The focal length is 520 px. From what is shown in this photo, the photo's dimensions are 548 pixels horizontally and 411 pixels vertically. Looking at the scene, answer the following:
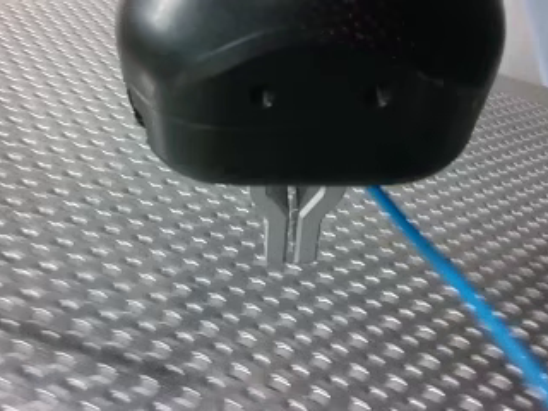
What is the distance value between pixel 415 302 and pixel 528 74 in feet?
1.925

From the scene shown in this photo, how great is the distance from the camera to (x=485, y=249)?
0.376 meters

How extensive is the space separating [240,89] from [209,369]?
7.86 inches

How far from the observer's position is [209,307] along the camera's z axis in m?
0.280

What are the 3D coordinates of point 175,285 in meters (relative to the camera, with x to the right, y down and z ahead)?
(-0.055, 0.044, 0.287)

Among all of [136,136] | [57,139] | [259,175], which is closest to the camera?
[259,175]

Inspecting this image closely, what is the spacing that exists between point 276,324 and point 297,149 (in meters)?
0.207

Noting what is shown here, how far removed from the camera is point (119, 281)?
0.279m

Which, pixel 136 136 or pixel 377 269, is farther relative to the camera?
pixel 136 136

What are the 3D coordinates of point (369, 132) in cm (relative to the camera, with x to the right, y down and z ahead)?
(1.6, -1.2, 8.7)

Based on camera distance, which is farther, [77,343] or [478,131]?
[478,131]

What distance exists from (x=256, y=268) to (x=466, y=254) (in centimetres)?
15.4

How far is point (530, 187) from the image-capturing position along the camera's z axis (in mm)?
459

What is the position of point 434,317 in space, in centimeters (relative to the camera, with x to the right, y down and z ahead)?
(9.5, 6.6, 31.2)

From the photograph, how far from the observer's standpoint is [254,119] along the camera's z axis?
3.29 inches

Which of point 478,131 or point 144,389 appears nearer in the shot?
point 144,389

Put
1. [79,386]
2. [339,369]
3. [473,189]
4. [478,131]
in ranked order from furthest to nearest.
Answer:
1. [478,131]
2. [473,189]
3. [339,369]
4. [79,386]

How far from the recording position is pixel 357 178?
0.309ft

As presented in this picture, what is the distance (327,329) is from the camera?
288 millimetres

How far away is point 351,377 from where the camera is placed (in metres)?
0.267

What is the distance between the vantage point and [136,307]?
27.1 cm

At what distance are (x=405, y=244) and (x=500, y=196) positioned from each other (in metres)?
0.126

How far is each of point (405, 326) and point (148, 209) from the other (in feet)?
0.560
